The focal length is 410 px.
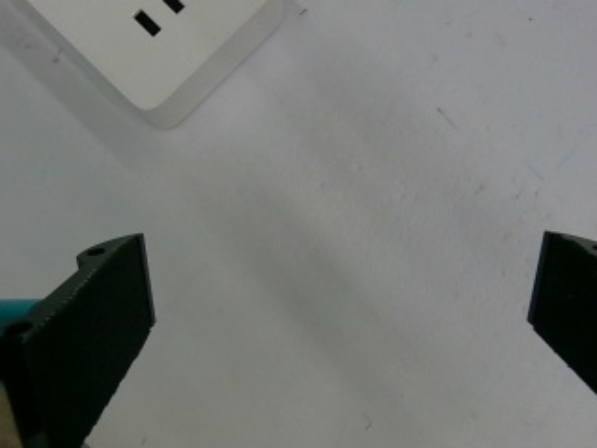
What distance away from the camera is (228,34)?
0.17 meters

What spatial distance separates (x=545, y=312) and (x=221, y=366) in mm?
146

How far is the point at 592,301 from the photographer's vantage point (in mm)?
80

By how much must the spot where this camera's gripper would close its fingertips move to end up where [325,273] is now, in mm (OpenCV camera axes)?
(5, 18, 86)

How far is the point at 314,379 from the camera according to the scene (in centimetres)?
19.6

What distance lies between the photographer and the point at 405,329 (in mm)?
199

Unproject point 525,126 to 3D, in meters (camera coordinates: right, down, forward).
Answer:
(0.115, -0.050, 0.205)

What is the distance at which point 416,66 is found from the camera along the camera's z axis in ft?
0.67

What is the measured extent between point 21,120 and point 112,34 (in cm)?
6.8

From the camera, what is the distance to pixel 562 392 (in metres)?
0.20

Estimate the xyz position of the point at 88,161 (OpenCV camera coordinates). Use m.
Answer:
(-0.102, -0.030, 0.195)

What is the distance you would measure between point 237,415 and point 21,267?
0.12 metres

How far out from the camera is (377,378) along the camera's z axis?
197mm

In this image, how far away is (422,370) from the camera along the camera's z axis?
198 millimetres

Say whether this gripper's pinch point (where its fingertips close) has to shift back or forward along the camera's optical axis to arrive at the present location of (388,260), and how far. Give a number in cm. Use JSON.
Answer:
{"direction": "forward", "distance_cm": 8.7}

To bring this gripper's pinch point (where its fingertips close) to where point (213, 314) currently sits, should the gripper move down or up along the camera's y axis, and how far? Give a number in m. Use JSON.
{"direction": "down", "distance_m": 0.037}

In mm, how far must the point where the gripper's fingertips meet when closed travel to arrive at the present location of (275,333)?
97

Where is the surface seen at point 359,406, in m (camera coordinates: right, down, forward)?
(0.029, 0.088, 0.196)

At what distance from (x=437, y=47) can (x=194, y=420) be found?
0.22 m

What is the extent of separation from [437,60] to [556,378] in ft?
0.56

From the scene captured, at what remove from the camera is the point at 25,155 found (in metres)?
0.19
